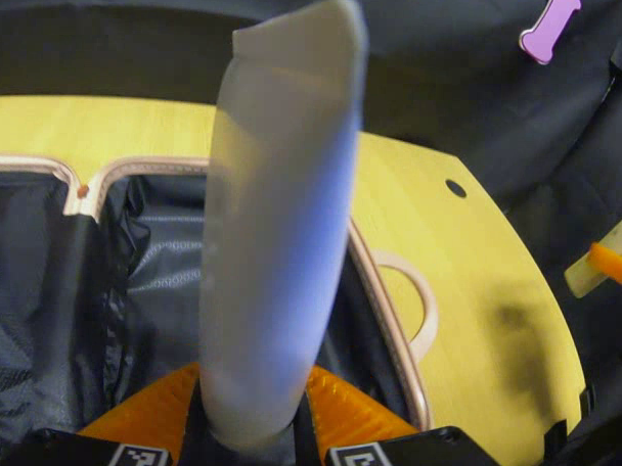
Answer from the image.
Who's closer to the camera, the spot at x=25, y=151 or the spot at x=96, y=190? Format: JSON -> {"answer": "spot at x=96, y=190"}
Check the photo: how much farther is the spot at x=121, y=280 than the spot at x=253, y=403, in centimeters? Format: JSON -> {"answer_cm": 10.0}
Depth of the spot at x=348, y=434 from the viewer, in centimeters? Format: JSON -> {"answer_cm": 8.2}
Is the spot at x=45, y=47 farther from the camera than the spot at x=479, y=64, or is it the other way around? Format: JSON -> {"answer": "spot at x=479, y=64"}
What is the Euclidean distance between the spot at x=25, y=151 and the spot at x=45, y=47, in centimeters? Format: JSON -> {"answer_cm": 17.2}
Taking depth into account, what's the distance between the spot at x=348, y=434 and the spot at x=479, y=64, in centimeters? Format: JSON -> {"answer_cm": 66.4}
